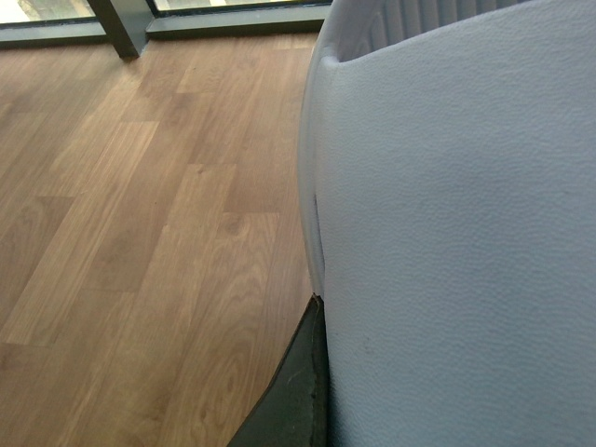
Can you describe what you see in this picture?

A large, pale bluish-white textured object fills the right side, with a dark pointed shape beside it, a brown wood-look floor on the left, and a dark window frame at the top.

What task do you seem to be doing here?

The task isn't clear from this picture, which just shows a large pale object close to the camera above a wood-look floor.

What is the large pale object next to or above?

It is above the wood-look floor, next to a dark, pointed shape near the bottom of the view.

How far off is the light-blue slide at 447,234 from whoever took this picture in millimetres? Number only.

62

What distance separates the spot at pixel 245,341 from the spot at pixel 183,277 in millimetres? Number only.

162

